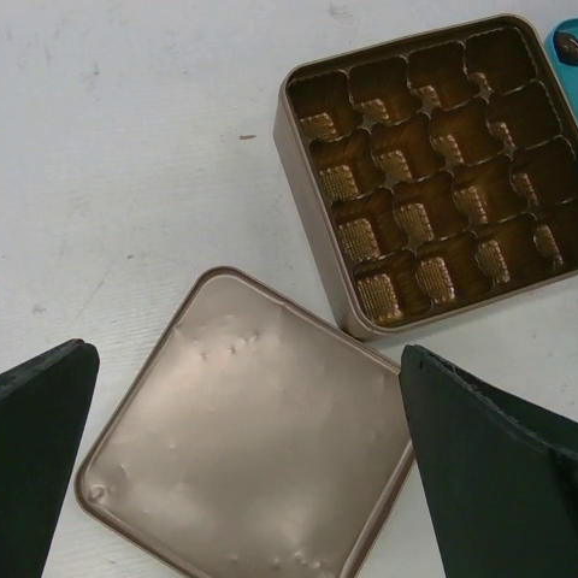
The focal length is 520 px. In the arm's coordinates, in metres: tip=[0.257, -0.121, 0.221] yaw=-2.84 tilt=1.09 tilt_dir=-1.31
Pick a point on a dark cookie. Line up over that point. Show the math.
Dark cookie: at (568, 46)
Spot straight below the gripper: (236, 383)
Error right in the image ≈ 0.254 m
Error up in the image ≈ 0.260 m
Image right, in the arm's axes = (cos(yaw), sin(yaw)) = (cos(-2.84), sin(-2.84)) = (-0.955, -0.297)
Image up, in the arm's axes = (-sin(yaw), cos(yaw)) = (0.297, -0.955)
Move = error right × image right + error up × image up = 0.254 × (-0.955, -0.297) + 0.260 × (0.297, -0.955) = (-0.165, -0.324) m
New position = tip + move = (0.257, -0.121) + (-0.165, -0.324) = (0.092, -0.445) m
Distance to move = √((-0.165)² + (-0.324)²) = 0.364 m
Lined up to begin with (within 0.02 m)? 0.364 ≥ 0.02, so no
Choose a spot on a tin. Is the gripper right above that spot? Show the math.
Tin: at (282, 114)
Spot straight below the gripper: (236, 383)
Error right in the image ≈ 0.027 m
Error up in the image ≈ 0.178 m
Image right, in the arm's axes = (cos(yaw), sin(yaw)) = (cos(-2.84), sin(-2.84)) = (-0.955, -0.297)
Image up, in the arm's axes = (-sin(yaw), cos(yaw)) = (0.297, -0.955)
Move = error right × image right + error up × image up = 0.027 × (-0.955, -0.297) + 0.178 × (0.297, -0.955) = (0.027, -0.178) m
New position = tip + move = (0.257, -0.121) + (0.027, -0.178) = (0.284, -0.299) m
Distance to move = √(0.027² + (-0.178)²) = 0.180 m
Lined up (within 0.02 m)? 0.180 ≥ 0.02, so no
